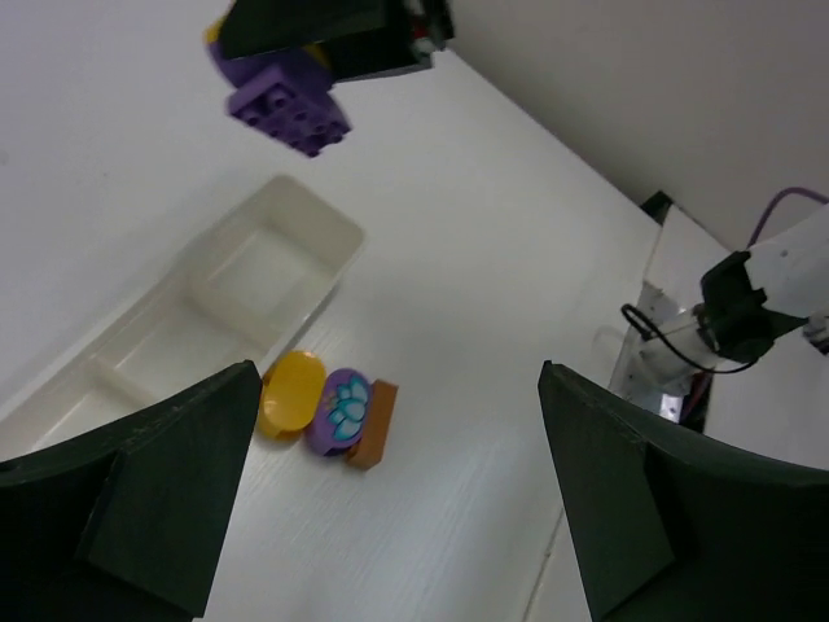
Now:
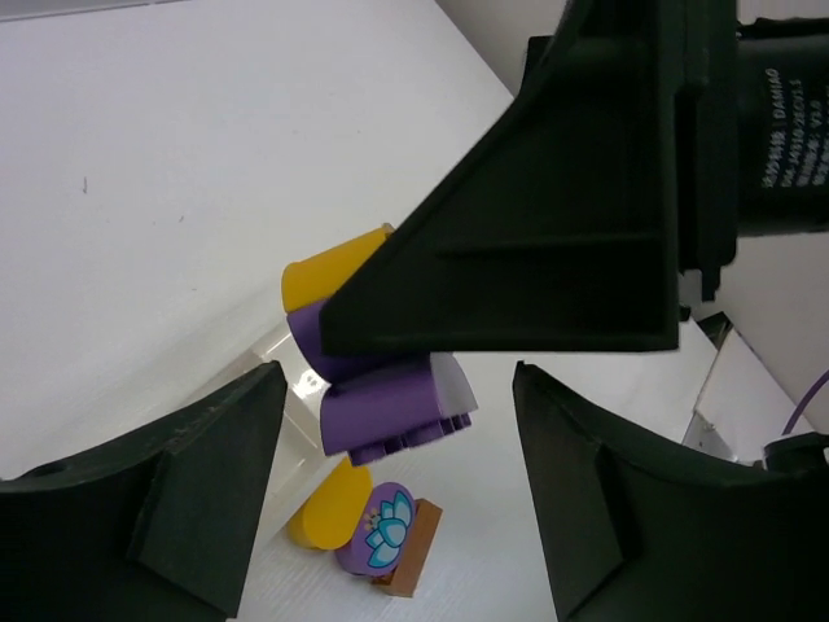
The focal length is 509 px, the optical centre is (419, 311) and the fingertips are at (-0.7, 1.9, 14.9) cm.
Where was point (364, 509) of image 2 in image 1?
[322, 394]
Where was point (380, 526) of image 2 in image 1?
[339, 406]
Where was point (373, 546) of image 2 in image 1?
[336, 422]
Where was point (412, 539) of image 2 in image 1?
[372, 415]
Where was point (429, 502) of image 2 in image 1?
[384, 381]
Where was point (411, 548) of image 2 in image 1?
[372, 423]
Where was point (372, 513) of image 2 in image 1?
[330, 396]
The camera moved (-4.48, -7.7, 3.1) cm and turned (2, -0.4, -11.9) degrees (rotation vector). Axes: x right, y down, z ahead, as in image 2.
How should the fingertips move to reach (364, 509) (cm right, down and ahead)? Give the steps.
In image 1: (322, 394)
Lens distortion: small
Without the rotation = (322, 394) rotated by (-2, 0.4, 11.9) degrees = (308, 391)
Shift in y = 391 - 509 = -118 px
Pixels from centre = 391 - 311 = 80 px
Depth = (focal length * move down - pixels from centre * move ahead) / shift = (509 * (-7.7) - 80 * 3.1) / (-118) = (-3919.3 - 248) / (-118) = -4167.3 / (-118) = 35.3 cm
Right of the camera = (x - centre x) * depth / focal length = (364 - 419) * 35.3 / 509 = -3.8 cm
Down from the camera = (y - centre y) * depth / focal length = (509 - 311) * 35.3 / 509 = 13.7 cm
Offset = (right, down, depth) - fingertips = (-3.8, 13.7, 35.3) - (-0.7, 1.9, 14.9) = (-3.1, 11.8, 20.4) cm
If I closed now, would that point be between the fingertips? no
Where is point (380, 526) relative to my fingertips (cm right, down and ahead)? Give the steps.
In image 1: (339, 406)
Lens distortion: small
Without the rotation = (339, 406) rotated by (-2, 0.4, 11.9) degrees = (322, 406)
Shift in y = 406 - 526 = -120 px
Pixels from centre = 406 - 311 = 95 px
Depth = (focal length * move down - pixels from centre * move ahead) / shift = (509 * (-7.7) - 95 * 3.1) / (-120) = (-3919.3 - 294.5) / (-120) = -4213.8 / (-120) = 35.1 cm
Right of the camera = (x - centre x) * depth / focal length = (380 - 419) * 35.1 / 509 = -2.7 cm
Down from the camera = (y - centre y) * depth / focal length = (526 - 311) * 35.1 / 509 = 14.8 cm
Offset = (right, down, depth) - fingertips = (-2.7, 14.8, 35.1) - (-0.7, 1.9, 14.9) = (-2.0, 12.9, 20.2) cm
If I closed now, would that point be between the fingertips? no
